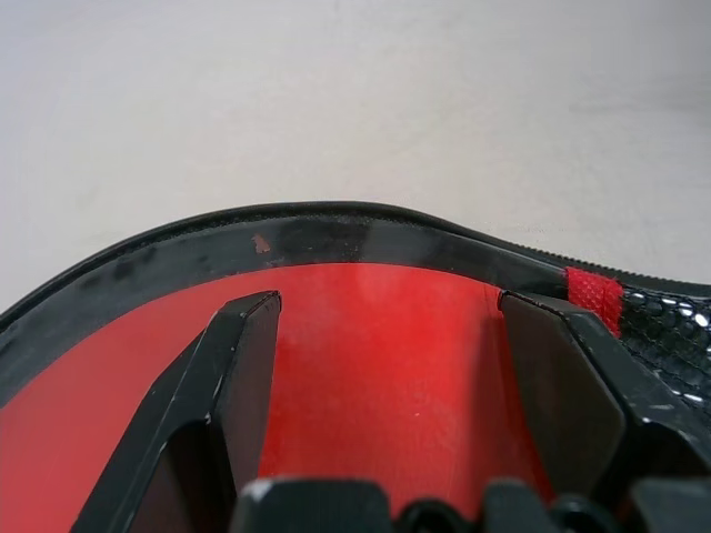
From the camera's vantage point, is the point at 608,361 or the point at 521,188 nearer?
the point at 608,361

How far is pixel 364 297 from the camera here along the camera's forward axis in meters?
0.116

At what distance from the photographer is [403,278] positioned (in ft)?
0.387

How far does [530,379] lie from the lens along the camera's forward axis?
0.293 ft

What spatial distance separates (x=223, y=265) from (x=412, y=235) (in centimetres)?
5.6

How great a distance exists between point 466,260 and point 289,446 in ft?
0.208

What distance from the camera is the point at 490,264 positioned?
0.370ft

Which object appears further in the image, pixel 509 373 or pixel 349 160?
pixel 349 160

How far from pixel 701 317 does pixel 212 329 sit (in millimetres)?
100

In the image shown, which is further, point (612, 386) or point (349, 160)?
point (349, 160)

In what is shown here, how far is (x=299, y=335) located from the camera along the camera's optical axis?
11.1cm

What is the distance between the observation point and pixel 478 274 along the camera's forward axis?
0.114 m

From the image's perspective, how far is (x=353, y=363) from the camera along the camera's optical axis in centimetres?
10.5

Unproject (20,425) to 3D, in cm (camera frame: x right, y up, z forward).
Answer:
(-8.7, -4.1, 11.1)

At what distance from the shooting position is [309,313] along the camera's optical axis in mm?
115

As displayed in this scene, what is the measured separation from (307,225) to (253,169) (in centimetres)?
6.5

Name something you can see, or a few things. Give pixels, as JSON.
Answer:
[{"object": "red fabric", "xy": [121, 376]}]

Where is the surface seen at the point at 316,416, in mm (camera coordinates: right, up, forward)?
(-9, -34, 99)
